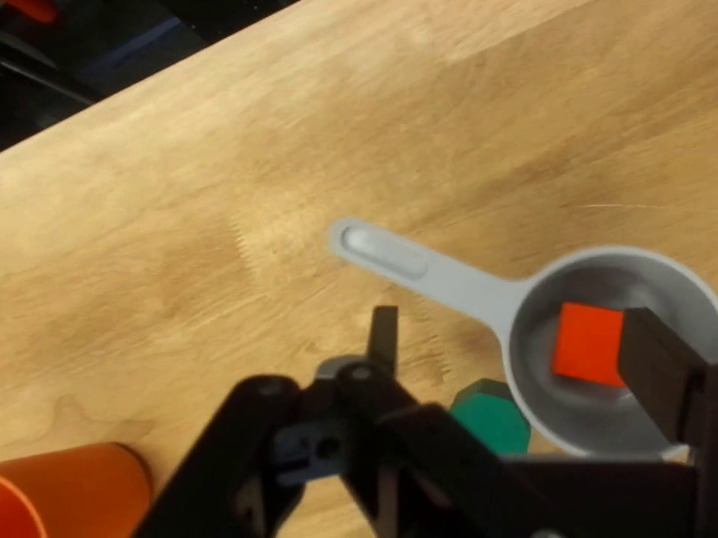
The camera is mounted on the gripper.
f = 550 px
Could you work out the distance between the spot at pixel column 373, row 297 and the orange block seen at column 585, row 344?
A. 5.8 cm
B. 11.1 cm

B. 11.1 cm

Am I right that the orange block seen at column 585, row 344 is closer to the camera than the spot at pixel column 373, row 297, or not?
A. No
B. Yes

B. Yes

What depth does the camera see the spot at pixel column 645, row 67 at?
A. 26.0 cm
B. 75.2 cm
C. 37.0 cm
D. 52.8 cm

A. 26.0 cm

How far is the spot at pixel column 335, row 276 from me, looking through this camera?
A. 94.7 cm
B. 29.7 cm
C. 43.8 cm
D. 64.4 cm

B. 29.7 cm

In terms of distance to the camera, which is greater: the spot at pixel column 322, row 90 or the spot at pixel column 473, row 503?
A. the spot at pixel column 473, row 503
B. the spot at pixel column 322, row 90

B. the spot at pixel column 322, row 90

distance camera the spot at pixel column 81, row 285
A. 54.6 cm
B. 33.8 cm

B. 33.8 cm

